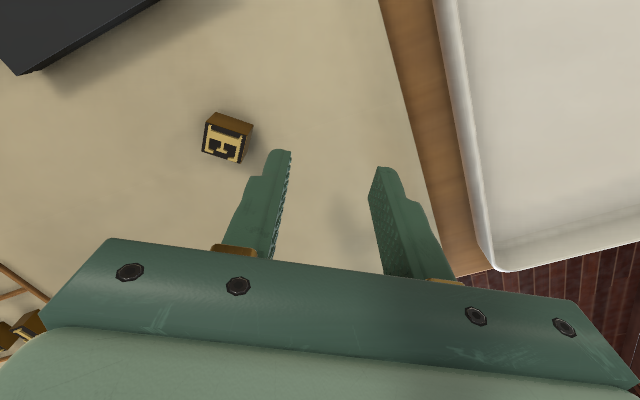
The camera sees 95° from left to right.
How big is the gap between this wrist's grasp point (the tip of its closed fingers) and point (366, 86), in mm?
83

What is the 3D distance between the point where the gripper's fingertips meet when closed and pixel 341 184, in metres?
0.09

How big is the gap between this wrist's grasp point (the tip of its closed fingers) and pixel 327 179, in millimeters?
86

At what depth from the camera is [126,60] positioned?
192 millimetres

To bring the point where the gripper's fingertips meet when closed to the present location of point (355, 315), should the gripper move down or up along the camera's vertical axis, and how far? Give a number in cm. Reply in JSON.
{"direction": "down", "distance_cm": 3.6}

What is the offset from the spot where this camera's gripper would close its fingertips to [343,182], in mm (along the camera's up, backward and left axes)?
(1, -88, -13)

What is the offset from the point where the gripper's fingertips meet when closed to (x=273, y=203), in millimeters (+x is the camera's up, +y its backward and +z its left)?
(-14, 46, 23)

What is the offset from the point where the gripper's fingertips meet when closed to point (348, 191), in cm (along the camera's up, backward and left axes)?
(-0.6, -9.2, -1.8)

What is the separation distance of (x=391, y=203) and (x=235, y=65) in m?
0.14

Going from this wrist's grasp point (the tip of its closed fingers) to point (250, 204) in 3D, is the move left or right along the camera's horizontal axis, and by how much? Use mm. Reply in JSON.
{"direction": "left", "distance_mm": 30}

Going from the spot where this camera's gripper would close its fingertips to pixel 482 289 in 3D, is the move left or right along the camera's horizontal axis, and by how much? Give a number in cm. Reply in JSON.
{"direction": "right", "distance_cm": 3.3}

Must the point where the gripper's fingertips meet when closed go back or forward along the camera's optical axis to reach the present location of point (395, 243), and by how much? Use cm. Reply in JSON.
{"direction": "back", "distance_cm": 4.5}

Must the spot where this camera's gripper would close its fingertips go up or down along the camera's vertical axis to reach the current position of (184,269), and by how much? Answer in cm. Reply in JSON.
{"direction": "down", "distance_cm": 2.7}

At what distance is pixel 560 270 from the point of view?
4.754 feet

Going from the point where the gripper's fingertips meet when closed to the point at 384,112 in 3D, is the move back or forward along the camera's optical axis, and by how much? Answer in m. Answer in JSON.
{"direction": "forward", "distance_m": 0.056}

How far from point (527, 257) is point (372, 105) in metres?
0.20

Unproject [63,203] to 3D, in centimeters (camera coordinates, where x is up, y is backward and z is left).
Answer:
(-0.3, -25.6, 22.3)

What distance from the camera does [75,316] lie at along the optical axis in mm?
48

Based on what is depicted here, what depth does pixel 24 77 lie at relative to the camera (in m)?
0.20

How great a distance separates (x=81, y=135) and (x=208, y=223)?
0.374 ft
